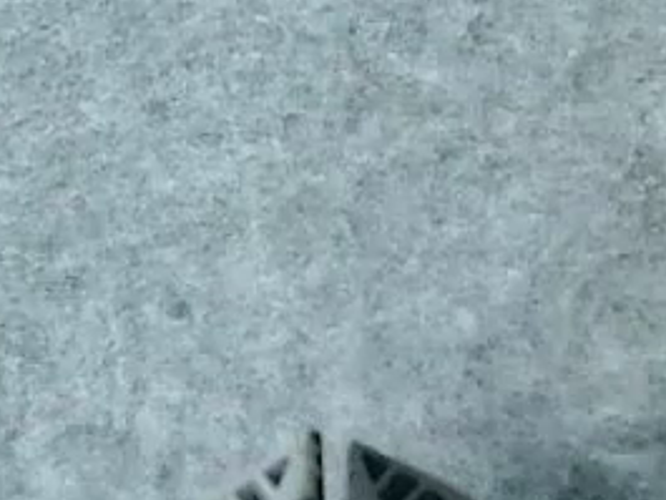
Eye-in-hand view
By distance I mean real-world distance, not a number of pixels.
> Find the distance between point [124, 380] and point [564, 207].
Around 3.2in, point to point.
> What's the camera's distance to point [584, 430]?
The camera is 7.1in from point [584, 430].
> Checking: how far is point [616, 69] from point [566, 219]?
Close to 1.3in.
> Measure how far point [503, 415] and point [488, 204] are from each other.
It's about 1.5in.
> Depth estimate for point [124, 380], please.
It's about 7.7in away.
